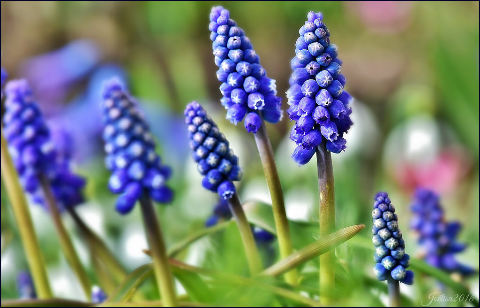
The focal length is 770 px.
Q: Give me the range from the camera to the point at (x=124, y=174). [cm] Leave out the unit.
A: 26.7
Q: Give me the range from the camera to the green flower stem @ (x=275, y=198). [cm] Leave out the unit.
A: 23.7
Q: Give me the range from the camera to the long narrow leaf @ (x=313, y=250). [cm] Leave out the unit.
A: 22.7
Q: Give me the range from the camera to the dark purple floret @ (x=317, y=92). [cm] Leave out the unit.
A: 21.8
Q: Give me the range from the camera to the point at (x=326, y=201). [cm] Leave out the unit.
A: 22.6
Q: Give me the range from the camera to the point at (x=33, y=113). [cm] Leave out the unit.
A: 29.4
